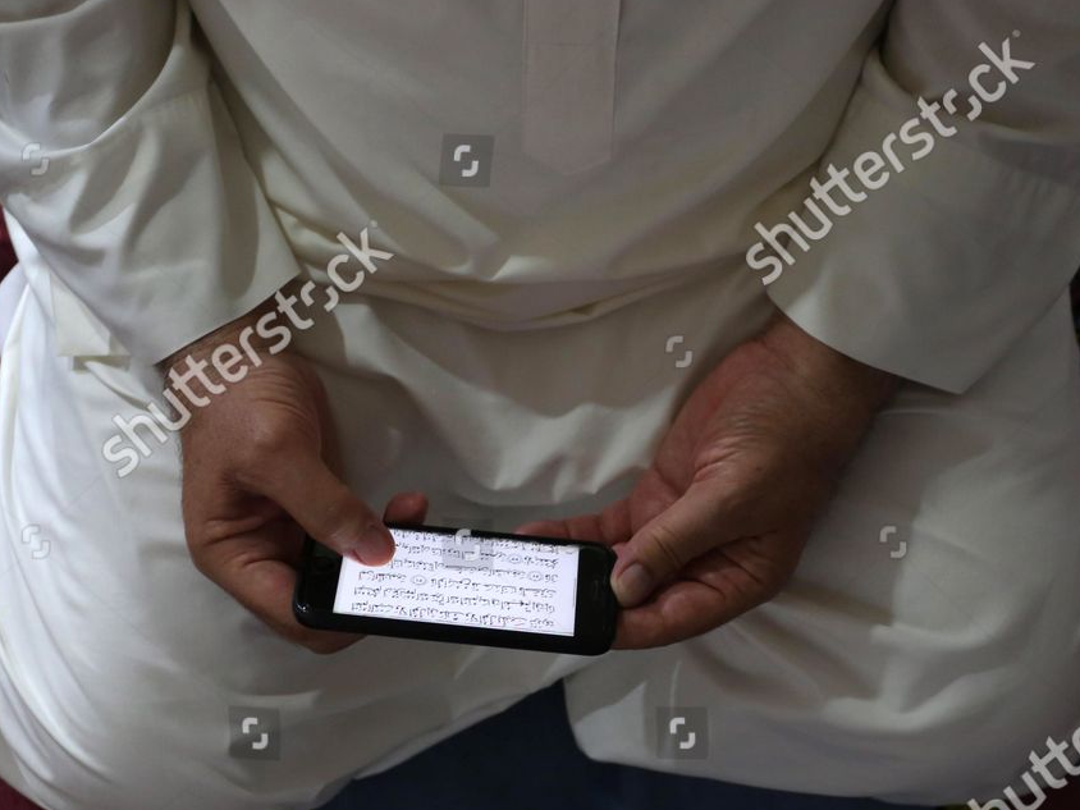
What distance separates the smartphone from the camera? ~91.2 centimetres
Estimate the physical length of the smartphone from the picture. ~13.8 centimetres
